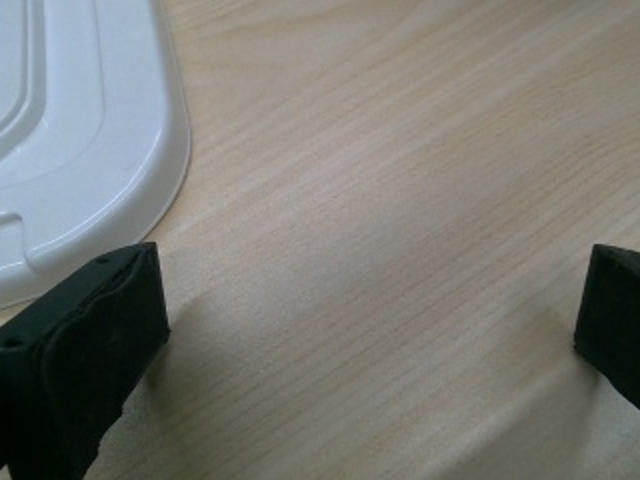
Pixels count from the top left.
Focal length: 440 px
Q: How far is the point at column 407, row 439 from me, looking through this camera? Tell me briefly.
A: Looks like 8.9cm.
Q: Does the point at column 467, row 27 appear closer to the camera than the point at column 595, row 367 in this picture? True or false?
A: false
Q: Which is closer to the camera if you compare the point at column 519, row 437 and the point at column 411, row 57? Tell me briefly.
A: the point at column 519, row 437
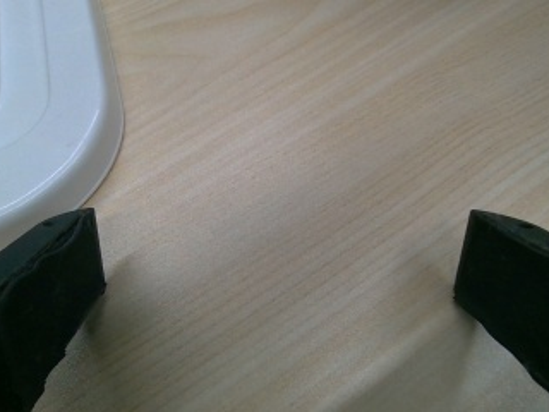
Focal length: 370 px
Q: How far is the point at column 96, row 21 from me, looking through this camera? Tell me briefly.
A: Looks like 12.7cm.
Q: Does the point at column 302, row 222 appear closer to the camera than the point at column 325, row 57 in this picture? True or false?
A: true
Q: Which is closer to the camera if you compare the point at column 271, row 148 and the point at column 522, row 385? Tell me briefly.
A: the point at column 522, row 385
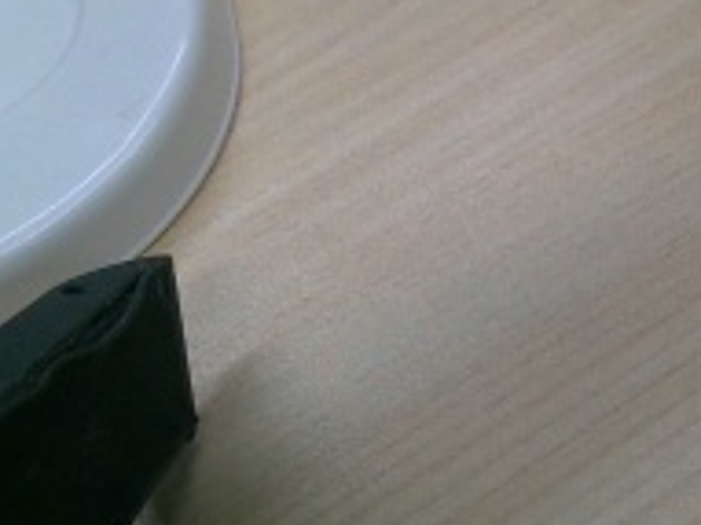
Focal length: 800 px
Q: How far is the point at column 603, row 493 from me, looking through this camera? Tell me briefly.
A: Looks like 9.2cm.
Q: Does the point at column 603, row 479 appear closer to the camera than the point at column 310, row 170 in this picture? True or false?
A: true
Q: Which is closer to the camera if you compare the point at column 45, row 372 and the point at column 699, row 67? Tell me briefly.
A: the point at column 45, row 372
